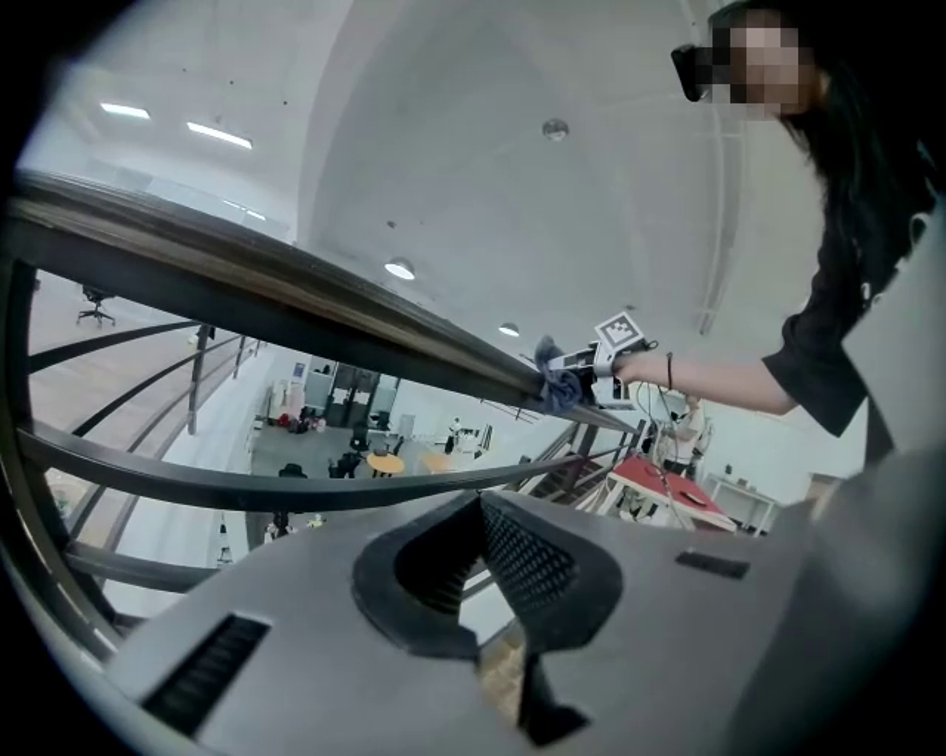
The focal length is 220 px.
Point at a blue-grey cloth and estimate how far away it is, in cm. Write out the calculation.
Location: (563, 387)
Endpoints: (549, 336), (566, 411)
Size in the image = sqrt((566 - 549)^2 + (411 - 336)^2) = 77 px
True size: about 16.2 cm
Depth = focal length * true size / size in the image = 220 * 16.2 / 77 = 46.3 cm
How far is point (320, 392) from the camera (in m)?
7.239
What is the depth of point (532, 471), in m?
0.634
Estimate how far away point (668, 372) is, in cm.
32.2
